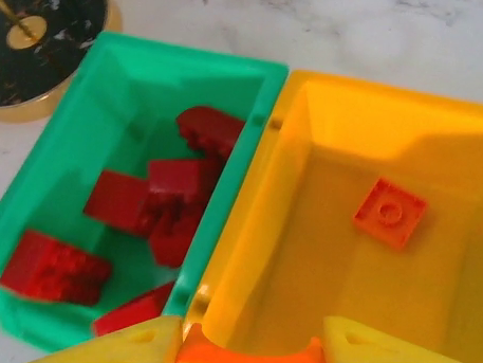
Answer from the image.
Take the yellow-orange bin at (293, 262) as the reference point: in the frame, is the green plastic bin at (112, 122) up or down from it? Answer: up
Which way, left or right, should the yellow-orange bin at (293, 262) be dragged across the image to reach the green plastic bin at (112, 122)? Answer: left
